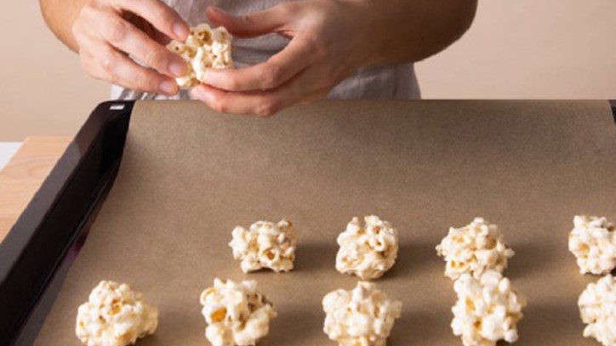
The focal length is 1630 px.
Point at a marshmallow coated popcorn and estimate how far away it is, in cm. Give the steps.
Position in the image: (114, 318)
Endpoints: (76, 328), (156, 308)
Size in the image = √((156 − 76)² + (328 − 308)²) = 82 px
Actual size ≈ 5.2 cm
Depth = focal length × actual size / size in the image = 1630 × 5.2 / 82 = 103.4 cm
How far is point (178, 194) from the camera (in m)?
1.196
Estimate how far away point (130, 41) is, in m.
1.129
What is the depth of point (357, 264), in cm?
109.0
